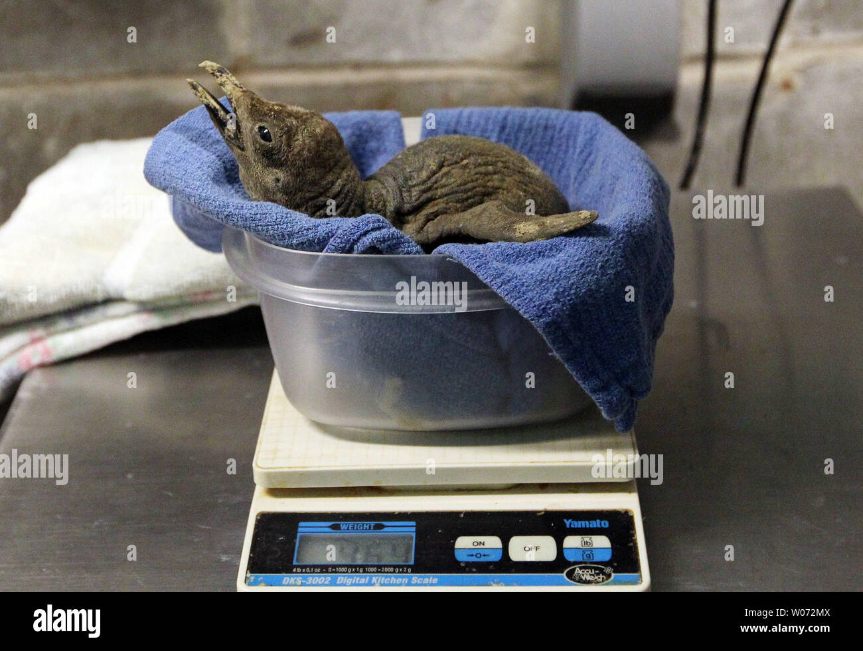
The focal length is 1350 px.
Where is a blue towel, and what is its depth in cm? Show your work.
Pixel: (532, 277)
Endpoints: (153, 143), (670, 277)
Size in the image = sqrt((670 - 153)^2 + (277 - 143)^2) = 534 px
Physical size ≈ 22.4 cm
Depth = focal length * physical size / size in the image = 1350 * 22.4 / 534 = 56.6 cm
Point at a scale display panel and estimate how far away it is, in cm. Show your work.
Pixel: (442, 547)
Endpoints: (249, 555), (635, 547)
Size in the image = sqrt((635 - 249)^2 + (555 - 547)^2) = 386 px
Physical size ≈ 16.4 cm
Depth = focal length * physical size / size in the image = 1350 * 16.4 / 386 = 57.4 cm
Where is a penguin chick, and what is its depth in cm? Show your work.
Pixel: (397, 189)
Endpoints: (194, 92), (591, 220)
Size in the image = sqrt((591 - 194)^2 + (220 - 92)^2) = 417 px
Physical size ≈ 19.0 cm
Depth = focal length * physical size / size in the image = 1350 * 19.0 / 417 = 61.5 cm
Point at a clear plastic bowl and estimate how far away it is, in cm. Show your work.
Pixel: (399, 342)
Endpoints: (230, 264), (587, 404)
Size in the image = sqrt((587 - 230)^2 + (404 - 264)^2) = 383 px
Physical size ≈ 16.5 cm
Depth = focal length * physical size / size in the image = 1350 * 16.5 / 383 = 58.2 cm
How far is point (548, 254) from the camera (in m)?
0.544
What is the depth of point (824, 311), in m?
0.771
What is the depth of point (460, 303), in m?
0.558
